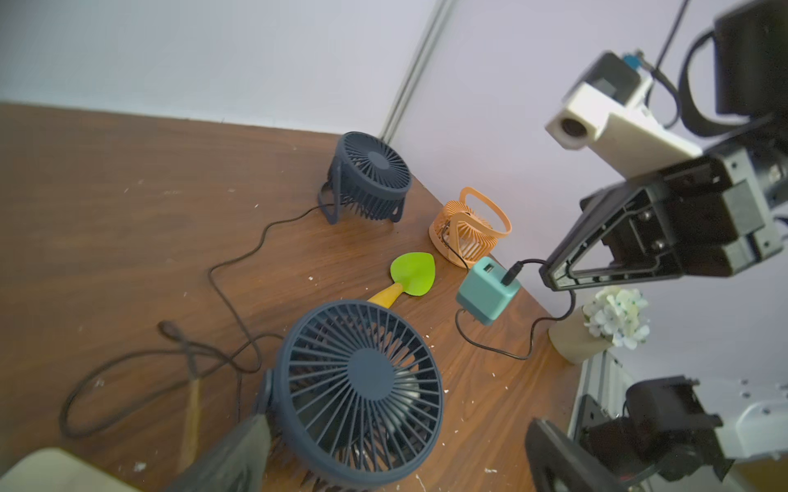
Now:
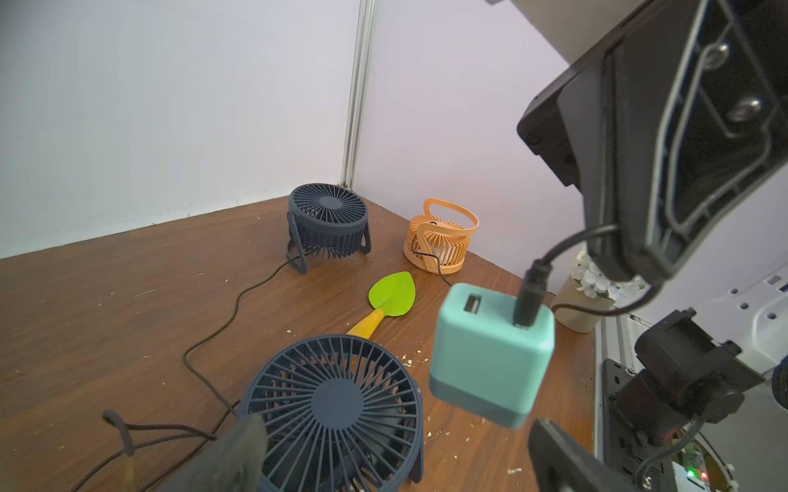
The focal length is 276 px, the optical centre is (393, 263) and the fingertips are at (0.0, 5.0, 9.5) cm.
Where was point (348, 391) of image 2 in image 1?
[381, 365]
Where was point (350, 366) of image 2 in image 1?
[384, 340]
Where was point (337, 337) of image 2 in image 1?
[375, 307]
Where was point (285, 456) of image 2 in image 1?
[322, 413]
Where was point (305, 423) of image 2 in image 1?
[340, 385]
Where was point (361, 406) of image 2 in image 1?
[391, 384]
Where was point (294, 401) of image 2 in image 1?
[331, 360]
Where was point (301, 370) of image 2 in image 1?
[339, 330]
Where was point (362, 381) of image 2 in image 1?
[392, 358]
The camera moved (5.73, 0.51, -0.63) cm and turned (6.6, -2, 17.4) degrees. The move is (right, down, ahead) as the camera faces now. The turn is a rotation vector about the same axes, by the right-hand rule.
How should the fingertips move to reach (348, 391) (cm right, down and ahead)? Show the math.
Same point in image 1: (381, 365)
Lens distortion: small
Corrected for the turn = (381, 365) rotated by (-6.6, 2, -17.4) degrees = (428, 400)
Shift in x = 428 - 348 = 80 px
Pixels from centre = 428 - 393 = 35 px
Depth = (focal length * move right - pixels from centre * move ahead) / shift = (276 * 5.73 - 35 * (-0.63)) / 80 = (1581.48 - (-22.05)) / 80 = 1603.53 / 80 = 20.0 cm
Right of the camera ~ -3.3 cm
Down from the camera ~ 8.6 cm
From the fingertips = (right, down, depth) - fingertips = (-3.3, 8.6, 20.0) - (0.0, 5.0, 9.5) = (-3.3, 3.6, 10.5) cm
Between the fingers? no
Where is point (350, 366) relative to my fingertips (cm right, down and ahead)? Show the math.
Same point in image 1: (384, 340)
Lens distortion: small
Corrected for the turn = (384, 340) rotated by (-6.6, 2, -17.4) degrees = (423, 373)
Shift in x = 423 - 350 = 73 px
Pixels from centre = 423 - 393 = 30 px
Depth = (focal length * move right - pixels from centre * move ahead) / shift = (276 * 5.73 - 30 * (-0.63)) / 73 = (1581.48 - (-18.9)) / 73 = 1600.38 / 73 = 21.9 cm
Right of the camera ~ -3.4 cm
Down from the camera ~ 7.6 cm
From the fingertips = (right, down, depth) - fingertips = (-3.4, 7.6, 21.9) - (0.0, 5.0, 9.5) = (-3.4, 2.6, 12.4) cm
Between the fingers? no
